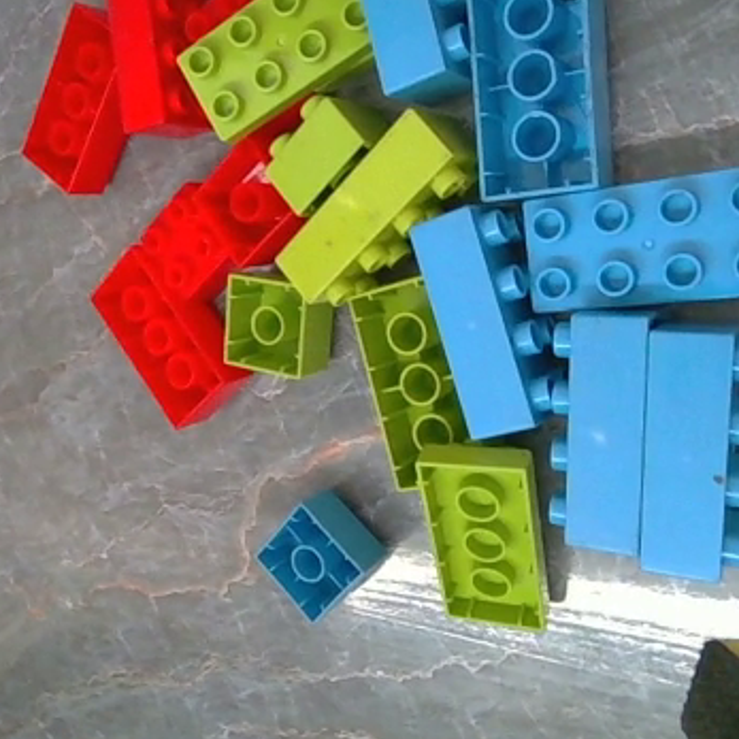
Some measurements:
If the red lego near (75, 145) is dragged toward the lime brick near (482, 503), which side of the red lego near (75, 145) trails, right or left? left
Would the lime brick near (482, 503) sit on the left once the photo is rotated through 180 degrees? yes
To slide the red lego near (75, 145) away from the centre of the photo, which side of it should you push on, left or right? right
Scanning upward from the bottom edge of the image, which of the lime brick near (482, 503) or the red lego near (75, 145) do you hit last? the red lego
